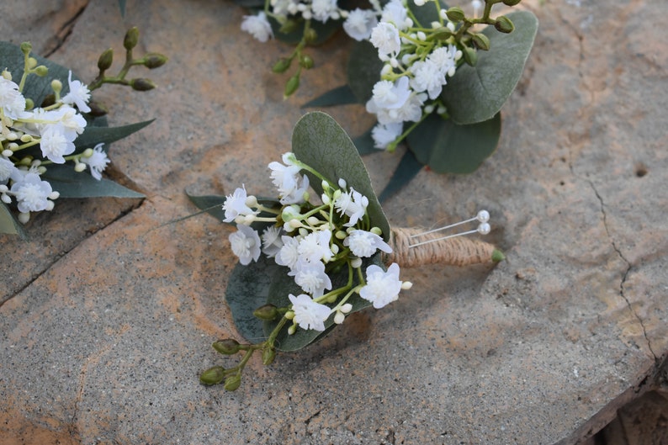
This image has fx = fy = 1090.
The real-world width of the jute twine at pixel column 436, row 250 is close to 1.2 cm.
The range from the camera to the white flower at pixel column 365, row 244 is 38.1 cm.
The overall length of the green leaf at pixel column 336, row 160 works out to 5.3 cm.
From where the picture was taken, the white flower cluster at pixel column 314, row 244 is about 37.5 cm away.
